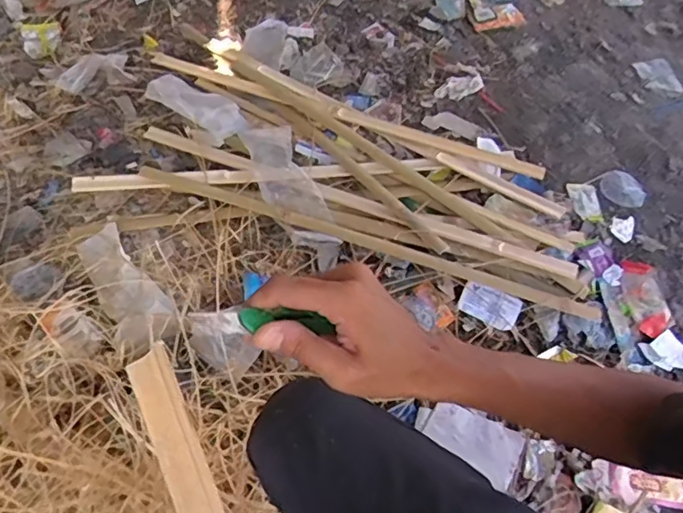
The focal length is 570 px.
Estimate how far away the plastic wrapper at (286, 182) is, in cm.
113.8
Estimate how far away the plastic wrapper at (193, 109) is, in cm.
124.1
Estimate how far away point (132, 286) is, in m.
0.959
